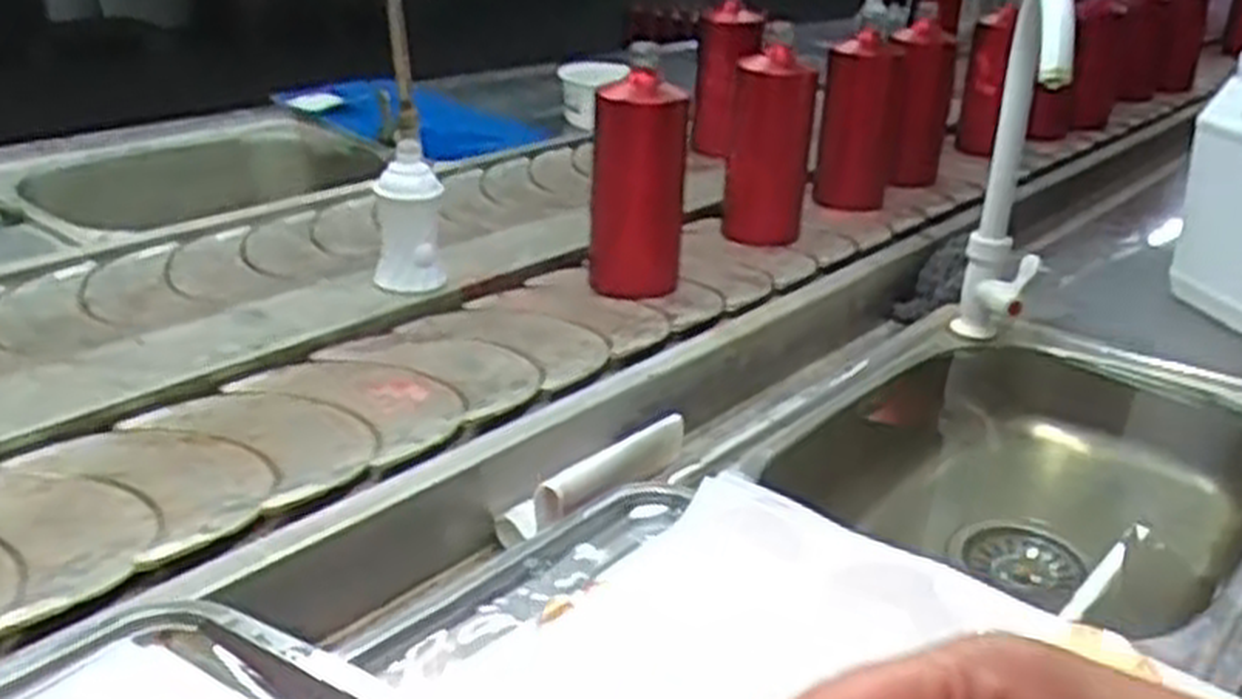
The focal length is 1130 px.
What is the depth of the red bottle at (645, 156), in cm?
100.0
